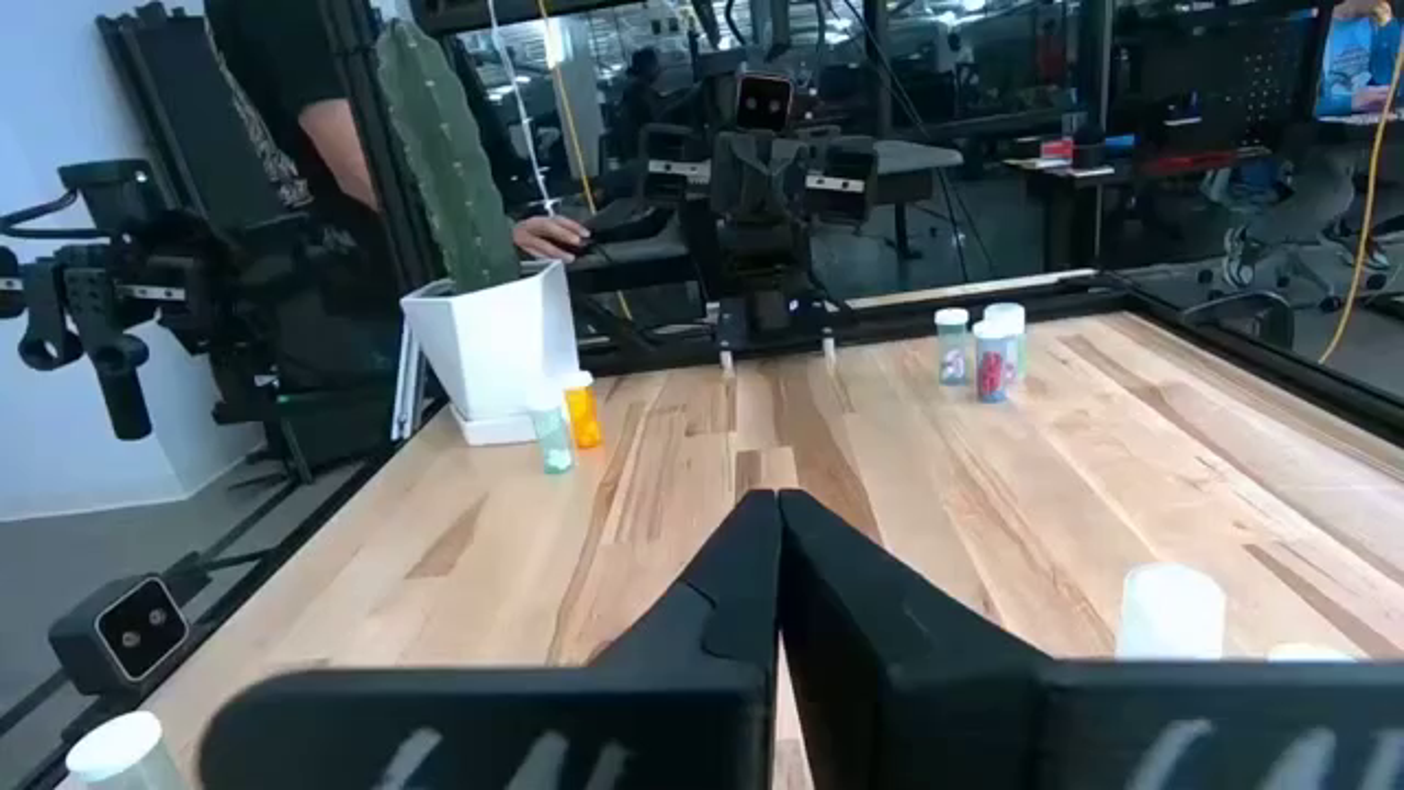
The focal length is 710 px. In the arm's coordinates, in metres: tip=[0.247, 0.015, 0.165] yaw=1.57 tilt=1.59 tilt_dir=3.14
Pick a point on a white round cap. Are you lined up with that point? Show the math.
White round cap: at (115, 747)
Spot straight below the gripper: below the picture
Offset right in the picture ≈ -0.242 m
Offset up in the picture ≈ 0.096 m
Picture right, in the arm's axes = (cos(yaw), sin(yaw)) = (cos(1.57), sin(1.57)) = (0.001, 1.000)
Picture up, in the arm's axes = (-sin(yaw), cos(yaw)) = (-1.000, 0.001)
Move = offset right × picture right + offset up × picture up = -0.242 × (0.001, 1.000) + 0.096 × (-1.000, 0.001) = (-0.096, -0.242) m
New position = tip + move = (0.247, 0.015) + (-0.096, -0.242) = (0.151, -0.227) m
Distance to move = √((-0.096)² + (-0.242)²) = 0.260 m
Lined up (within 0.02 m)? 0.260 ≥ 0.02, so no
